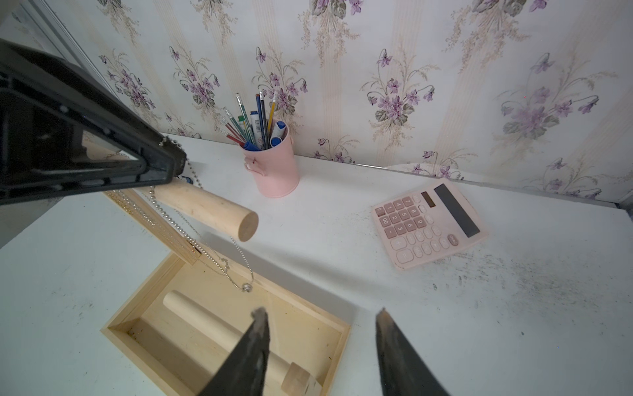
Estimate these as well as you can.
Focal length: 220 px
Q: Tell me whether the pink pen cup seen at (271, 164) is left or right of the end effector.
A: left
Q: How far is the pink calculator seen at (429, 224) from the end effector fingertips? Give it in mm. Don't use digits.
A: three hundred twenty-three millimetres
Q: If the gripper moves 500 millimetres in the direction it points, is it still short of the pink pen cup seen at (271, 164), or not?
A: no
